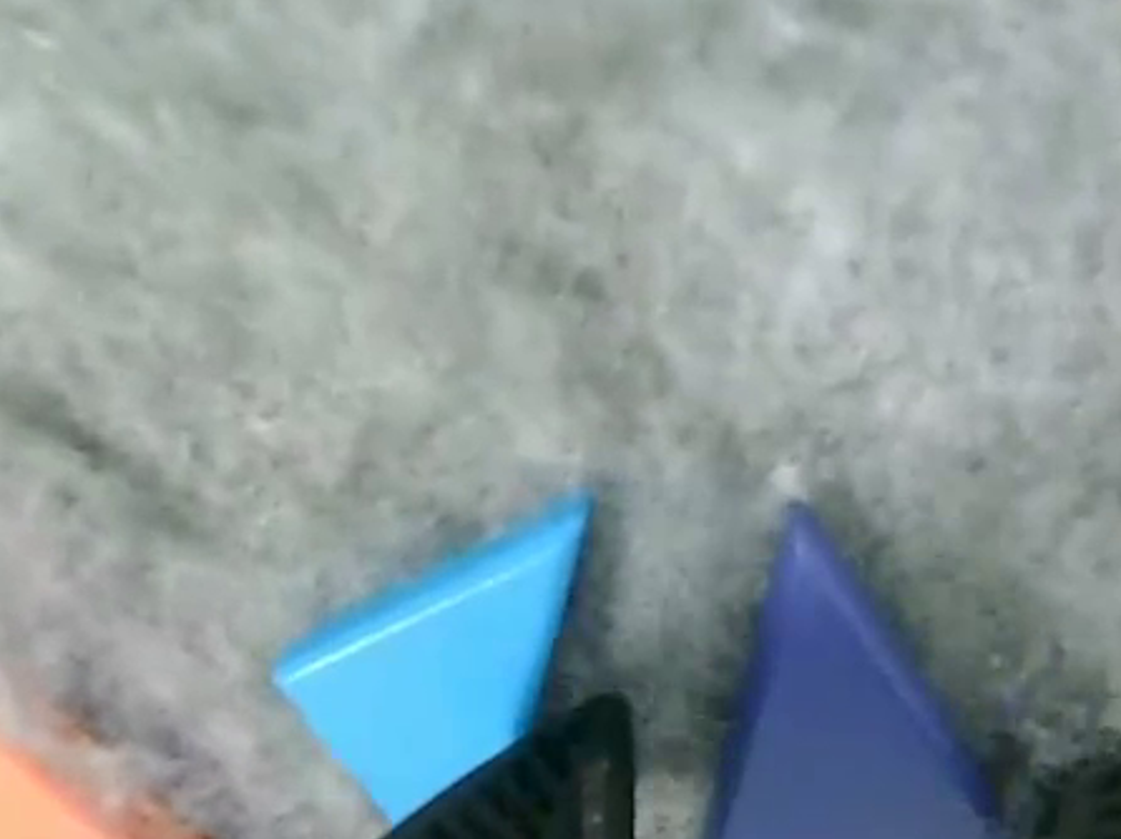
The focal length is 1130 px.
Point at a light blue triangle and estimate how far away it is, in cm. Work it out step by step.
Position in the image: (446, 661)
Opposite edges: (328, 744), (579, 573)
Size in pixels = sqrt((579 - 328)**2 + (744 - 573)**2) = 304 px
Actual size ~ 3.0 cm
Depth = focal length * actual size / size in pixels = 1130 * 3.0 / 304 = 11.2 cm
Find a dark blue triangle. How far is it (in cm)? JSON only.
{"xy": [833, 737], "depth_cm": 11.0}
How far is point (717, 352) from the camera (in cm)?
9.9
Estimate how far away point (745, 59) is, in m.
0.088
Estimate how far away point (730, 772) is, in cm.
11.5
